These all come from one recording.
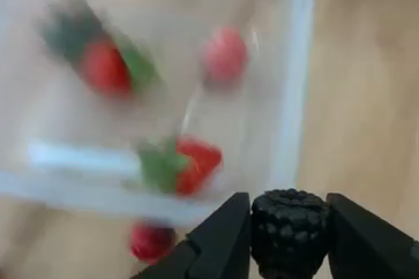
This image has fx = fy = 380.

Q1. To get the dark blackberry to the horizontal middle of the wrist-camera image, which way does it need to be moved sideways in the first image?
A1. Left.

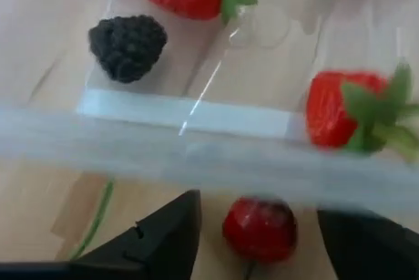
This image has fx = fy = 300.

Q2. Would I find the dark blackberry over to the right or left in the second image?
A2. Left.

